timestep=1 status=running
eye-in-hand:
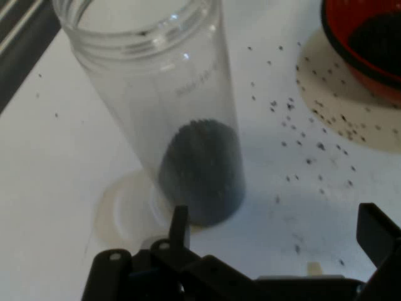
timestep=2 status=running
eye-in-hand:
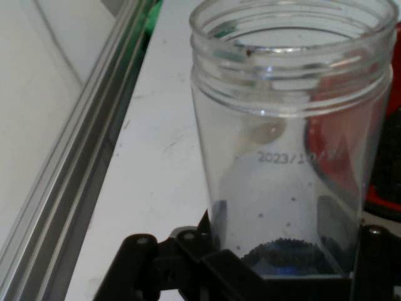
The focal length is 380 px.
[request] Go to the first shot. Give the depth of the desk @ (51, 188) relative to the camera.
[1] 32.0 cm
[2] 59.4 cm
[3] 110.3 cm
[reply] [1] 32.0 cm
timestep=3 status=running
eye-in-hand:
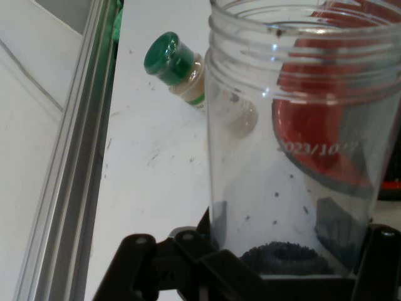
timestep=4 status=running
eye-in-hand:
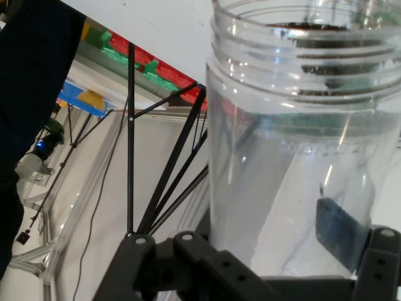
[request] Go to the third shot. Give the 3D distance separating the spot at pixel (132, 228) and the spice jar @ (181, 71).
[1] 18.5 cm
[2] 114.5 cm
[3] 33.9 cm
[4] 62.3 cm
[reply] [1] 18.5 cm
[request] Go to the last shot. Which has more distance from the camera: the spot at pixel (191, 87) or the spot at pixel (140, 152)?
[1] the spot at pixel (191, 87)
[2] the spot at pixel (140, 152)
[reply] [2] the spot at pixel (140, 152)
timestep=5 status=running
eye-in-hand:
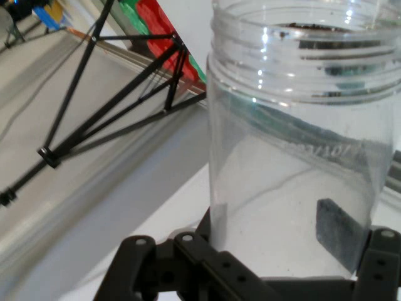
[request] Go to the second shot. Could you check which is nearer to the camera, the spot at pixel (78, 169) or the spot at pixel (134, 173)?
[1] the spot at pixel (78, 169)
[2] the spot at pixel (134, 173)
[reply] [2] the spot at pixel (134, 173)
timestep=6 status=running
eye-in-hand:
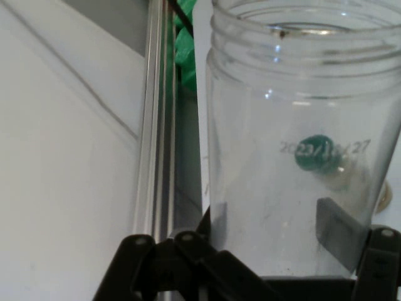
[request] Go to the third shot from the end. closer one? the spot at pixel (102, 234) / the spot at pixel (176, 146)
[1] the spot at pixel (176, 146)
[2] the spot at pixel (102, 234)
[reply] [1] the spot at pixel (176, 146)
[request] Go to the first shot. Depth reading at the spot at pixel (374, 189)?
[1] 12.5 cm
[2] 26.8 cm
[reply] [2] 26.8 cm
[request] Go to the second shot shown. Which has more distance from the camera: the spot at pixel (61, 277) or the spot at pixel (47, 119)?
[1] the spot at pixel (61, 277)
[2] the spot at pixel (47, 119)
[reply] [2] the spot at pixel (47, 119)
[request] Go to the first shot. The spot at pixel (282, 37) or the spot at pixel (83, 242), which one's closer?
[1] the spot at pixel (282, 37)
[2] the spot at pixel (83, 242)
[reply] [2] the spot at pixel (83, 242)
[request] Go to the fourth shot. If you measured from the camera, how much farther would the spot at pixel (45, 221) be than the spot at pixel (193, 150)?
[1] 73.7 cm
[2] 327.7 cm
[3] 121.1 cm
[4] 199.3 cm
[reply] [4] 199.3 cm
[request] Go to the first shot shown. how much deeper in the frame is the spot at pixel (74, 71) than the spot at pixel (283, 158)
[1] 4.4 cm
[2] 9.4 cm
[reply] [2] 9.4 cm
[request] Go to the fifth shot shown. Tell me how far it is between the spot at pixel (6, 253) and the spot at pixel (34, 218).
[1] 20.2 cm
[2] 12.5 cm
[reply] [2] 12.5 cm
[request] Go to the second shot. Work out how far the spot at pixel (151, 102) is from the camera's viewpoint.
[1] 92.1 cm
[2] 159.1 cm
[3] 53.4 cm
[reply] [3] 53.4 cm
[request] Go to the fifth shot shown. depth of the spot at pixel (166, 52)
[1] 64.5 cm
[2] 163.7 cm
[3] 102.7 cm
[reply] [3] 102.7 cm
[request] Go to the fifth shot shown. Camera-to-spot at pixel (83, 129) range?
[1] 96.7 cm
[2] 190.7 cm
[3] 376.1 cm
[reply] [1] 96.7 cm
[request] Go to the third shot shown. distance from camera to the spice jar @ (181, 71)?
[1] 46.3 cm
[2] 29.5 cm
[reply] [2] 29.5 cm
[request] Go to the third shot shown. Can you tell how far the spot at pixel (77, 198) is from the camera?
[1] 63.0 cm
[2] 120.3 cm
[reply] [1] 63.0 cm
